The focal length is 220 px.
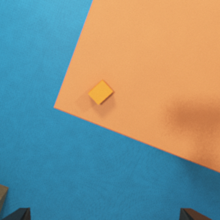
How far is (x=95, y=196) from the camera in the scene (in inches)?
58.52

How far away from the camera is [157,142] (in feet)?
1.313

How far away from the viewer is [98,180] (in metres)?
1.458

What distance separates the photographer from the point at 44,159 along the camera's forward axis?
140.0 cm

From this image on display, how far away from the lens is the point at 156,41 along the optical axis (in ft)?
1.173

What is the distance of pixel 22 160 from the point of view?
54.94 inches

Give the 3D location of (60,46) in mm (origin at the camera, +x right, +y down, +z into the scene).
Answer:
(-285, -364, 1236)

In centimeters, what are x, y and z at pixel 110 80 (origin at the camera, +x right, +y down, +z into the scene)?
(0.1, -5.0, 36.8)

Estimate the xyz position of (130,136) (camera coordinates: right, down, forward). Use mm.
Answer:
(36, 47, 395)

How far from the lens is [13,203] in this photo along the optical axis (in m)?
1.468

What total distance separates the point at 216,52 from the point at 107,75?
177 millimetres

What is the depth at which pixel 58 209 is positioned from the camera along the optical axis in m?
1.498

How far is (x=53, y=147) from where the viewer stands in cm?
138.4
